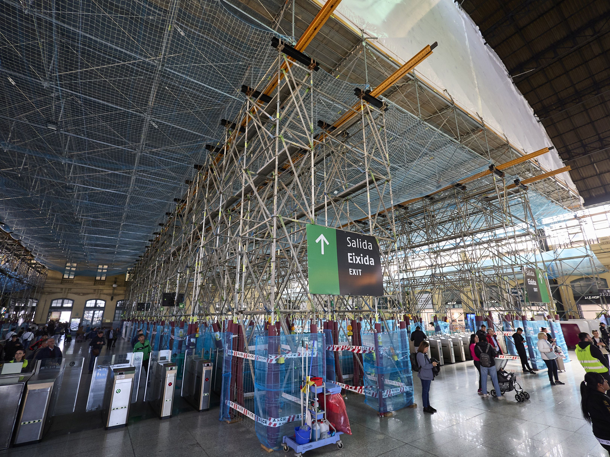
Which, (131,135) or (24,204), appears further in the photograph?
(24,204)

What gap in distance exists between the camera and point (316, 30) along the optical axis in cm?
673

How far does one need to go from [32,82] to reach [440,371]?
1557 cm

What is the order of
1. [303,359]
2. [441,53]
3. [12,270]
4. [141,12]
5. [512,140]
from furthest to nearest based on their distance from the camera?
[12,270], [512,140], [441,53], [141,12], [303,359]

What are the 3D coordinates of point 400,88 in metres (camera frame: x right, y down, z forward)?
(3.16, -4.60, 9.63)

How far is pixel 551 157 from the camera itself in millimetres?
14871

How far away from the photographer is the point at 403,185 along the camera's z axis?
14.5 m

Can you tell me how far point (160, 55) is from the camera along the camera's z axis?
7448mm

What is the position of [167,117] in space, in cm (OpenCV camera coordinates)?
(-435, -355, 964)

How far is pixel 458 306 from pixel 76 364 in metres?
30.0

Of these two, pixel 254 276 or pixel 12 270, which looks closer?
pixel 254 276

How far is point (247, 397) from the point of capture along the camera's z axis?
5849 millimetres

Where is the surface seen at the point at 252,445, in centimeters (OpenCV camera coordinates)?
(-83, 347, 476)

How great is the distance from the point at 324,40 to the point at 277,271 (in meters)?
11.3

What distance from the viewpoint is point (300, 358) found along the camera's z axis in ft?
16.7

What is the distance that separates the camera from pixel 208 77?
27.1 feet

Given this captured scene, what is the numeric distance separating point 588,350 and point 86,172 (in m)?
17.3

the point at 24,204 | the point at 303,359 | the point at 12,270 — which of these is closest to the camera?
the point at 303,359

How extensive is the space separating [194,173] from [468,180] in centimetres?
1295

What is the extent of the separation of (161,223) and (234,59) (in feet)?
50.1

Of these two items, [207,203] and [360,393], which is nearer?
[360,393]

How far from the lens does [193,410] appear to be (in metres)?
6.72

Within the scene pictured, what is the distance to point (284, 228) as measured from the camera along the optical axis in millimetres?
5884
